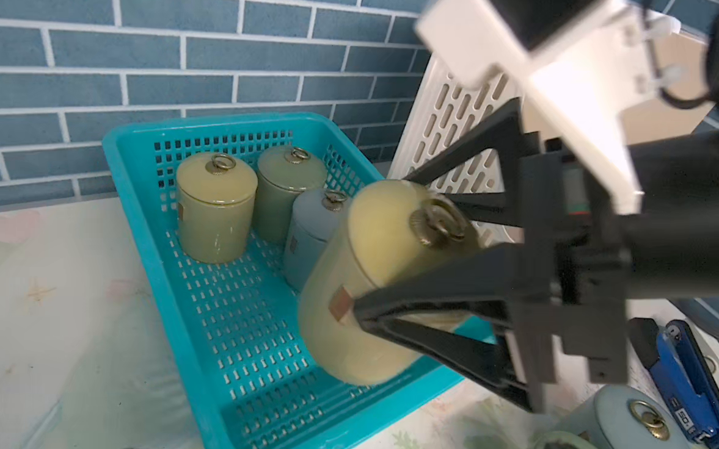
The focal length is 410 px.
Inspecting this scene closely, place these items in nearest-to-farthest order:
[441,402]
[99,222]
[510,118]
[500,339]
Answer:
[500,339]
[510,118]
[441,402]
[99,222]

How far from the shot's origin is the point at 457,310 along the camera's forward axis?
15.2 centimetres

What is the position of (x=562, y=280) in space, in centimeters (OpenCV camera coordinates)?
(6.3, 1.7, 13.0)

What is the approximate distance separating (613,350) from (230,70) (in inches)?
18.91

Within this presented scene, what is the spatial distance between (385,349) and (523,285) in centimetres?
9.3

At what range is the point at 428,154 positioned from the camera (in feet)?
1.549

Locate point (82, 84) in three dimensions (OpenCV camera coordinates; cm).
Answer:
(-29.1, -13.7, 41.7)

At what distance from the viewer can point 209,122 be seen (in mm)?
452

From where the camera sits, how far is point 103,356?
13.86 inches

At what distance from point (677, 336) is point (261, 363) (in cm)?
52.8

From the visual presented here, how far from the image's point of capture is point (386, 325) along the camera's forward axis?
17.6 cm

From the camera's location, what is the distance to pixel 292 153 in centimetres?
45.9

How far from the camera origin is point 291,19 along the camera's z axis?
1.604 feet

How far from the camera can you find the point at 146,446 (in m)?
0.315

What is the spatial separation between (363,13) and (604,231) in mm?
487

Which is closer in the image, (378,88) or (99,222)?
(99,222)

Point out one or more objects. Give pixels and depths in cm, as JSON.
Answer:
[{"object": "tilted yellow glazed tea canister", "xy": [375, 272], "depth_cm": 17.2}]

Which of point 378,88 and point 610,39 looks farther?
point 378,88
